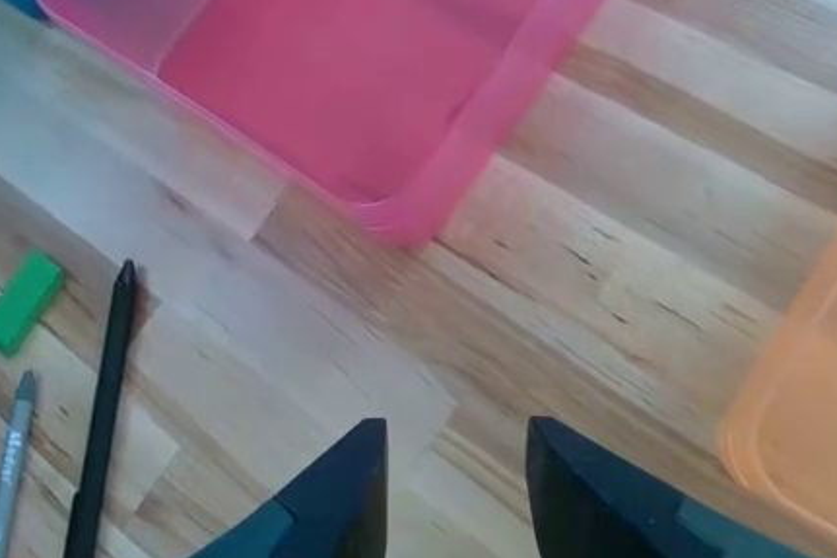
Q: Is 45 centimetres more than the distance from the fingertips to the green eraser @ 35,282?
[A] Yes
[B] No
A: [A]
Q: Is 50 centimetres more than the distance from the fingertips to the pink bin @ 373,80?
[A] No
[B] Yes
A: [B]
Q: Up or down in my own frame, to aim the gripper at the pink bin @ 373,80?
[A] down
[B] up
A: [B]
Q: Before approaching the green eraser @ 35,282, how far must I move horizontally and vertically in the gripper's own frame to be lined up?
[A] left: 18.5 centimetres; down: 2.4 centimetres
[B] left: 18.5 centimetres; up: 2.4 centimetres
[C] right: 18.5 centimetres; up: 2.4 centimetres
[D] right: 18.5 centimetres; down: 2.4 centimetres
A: [A]
